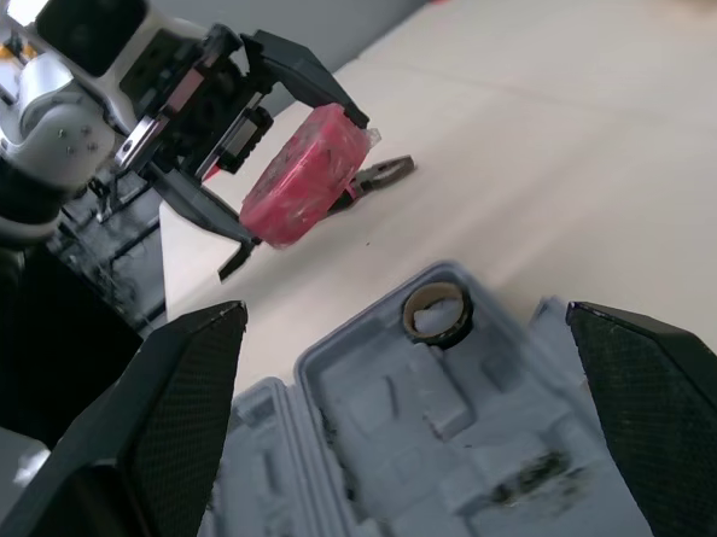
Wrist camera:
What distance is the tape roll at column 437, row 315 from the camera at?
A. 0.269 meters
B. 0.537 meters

A

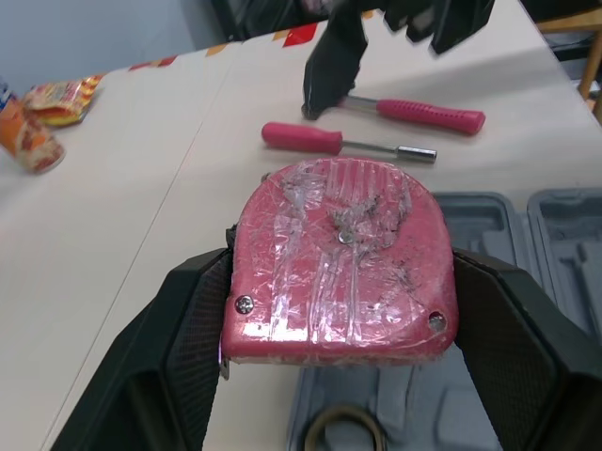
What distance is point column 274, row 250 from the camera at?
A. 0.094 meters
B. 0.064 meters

A

